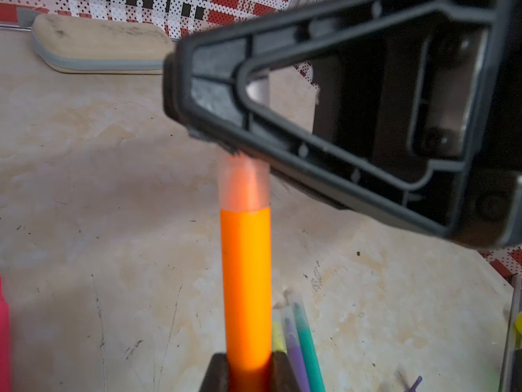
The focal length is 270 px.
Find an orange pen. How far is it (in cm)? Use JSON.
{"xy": [244, 212], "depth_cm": 7.0}
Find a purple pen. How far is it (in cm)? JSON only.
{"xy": [292, 340], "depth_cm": 25.1}
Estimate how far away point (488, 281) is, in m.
0.481
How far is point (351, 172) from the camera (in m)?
0.071
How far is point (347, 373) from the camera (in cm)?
26.9
